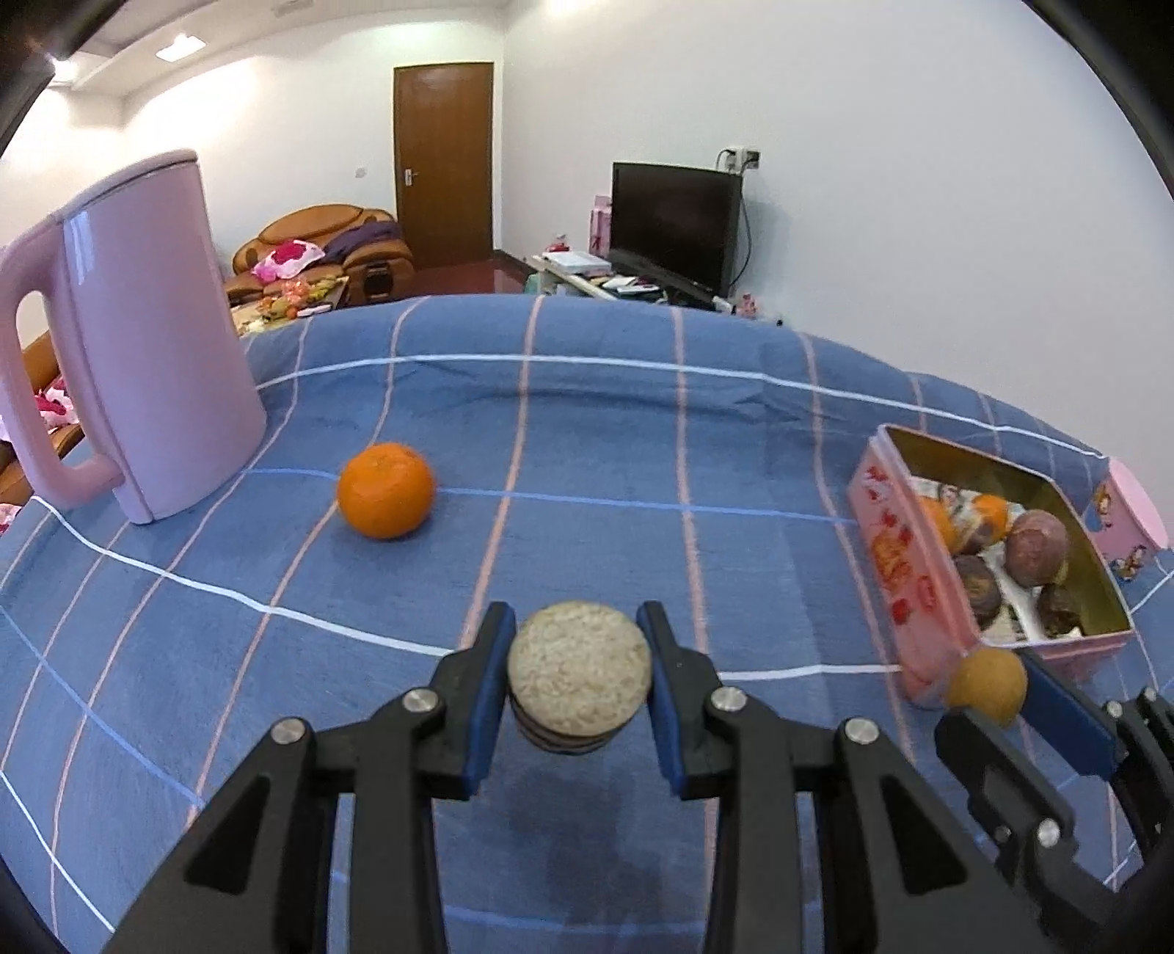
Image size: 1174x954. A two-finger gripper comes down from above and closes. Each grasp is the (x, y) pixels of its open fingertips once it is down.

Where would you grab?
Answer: [[332, 531], [440, 476]]

